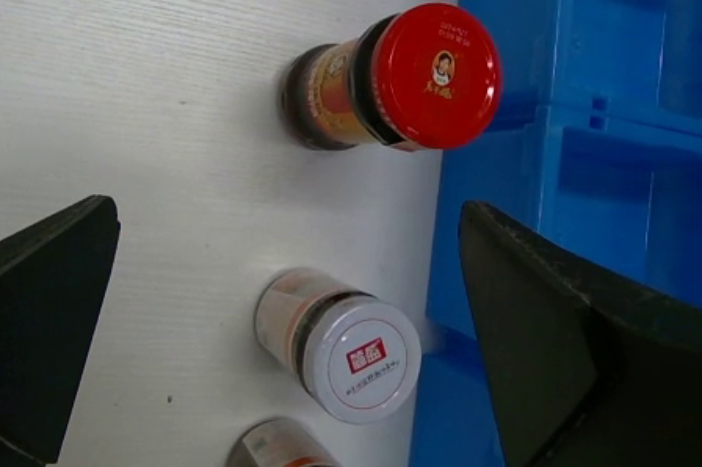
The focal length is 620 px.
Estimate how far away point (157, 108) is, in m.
0.361
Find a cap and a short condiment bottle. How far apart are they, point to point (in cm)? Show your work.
Cap: at (434, 74), depth ≈ 27.3 cm
Short condiment bottle: at (351, 348), depth ≈ 30.0 cm
Gap across the image ≈ 13.5 cm
Depth gap = 30.0 - 27.3 = 2.7 cm
Distance = sqrt(gap across the image^2 + depth gap^2) = sqrt(13.5^2 + 2.7^2) = 13.8 cm
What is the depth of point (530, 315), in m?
0.101
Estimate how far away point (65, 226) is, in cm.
12.2
